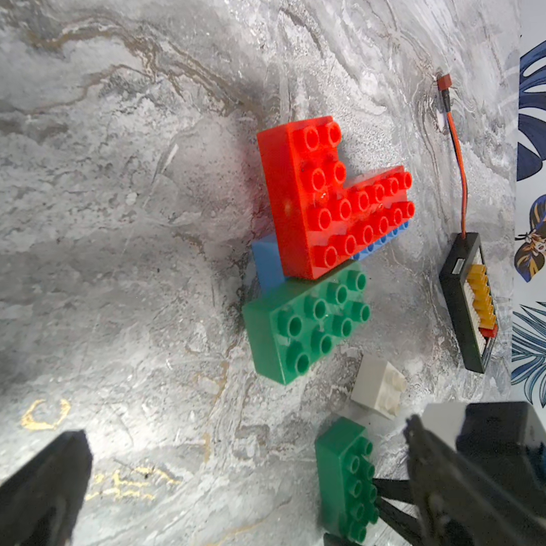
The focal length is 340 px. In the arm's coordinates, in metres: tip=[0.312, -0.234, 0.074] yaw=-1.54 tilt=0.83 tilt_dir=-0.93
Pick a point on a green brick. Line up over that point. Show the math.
Green brick: pixel (301, 320)
Spot straight below the gripper: (149, 385)
Gap right in the picture ≈ 0.045 m
Gap up in the picture ≈ 0.026 m
Picture right, in the arm's axes = (cos(yaw), sin(yaw)) = (cos(-1.54), sin(-1.54)) = (0.031, -1.000)
Picture up, in the arm's axes = (-sin(yaw), cos(yaw)) = (1.000, 0.031)
Move = gap right * picture right + gap up * picture up = 0.045 * (0.031, -1.000) + 0.026 * (1.000, 0.031) = (0.027, -0.044) m
Goal = tip + move = (0.312, -0.234) + (0.027, -0.044) = (0.339, -0.278) m
Length of the move = sqrt(0.027^2 + (-0.044)^2) = 0.052 m
Lined up before moving (within 0.02 m)? 0.052 >= 0.02, so no
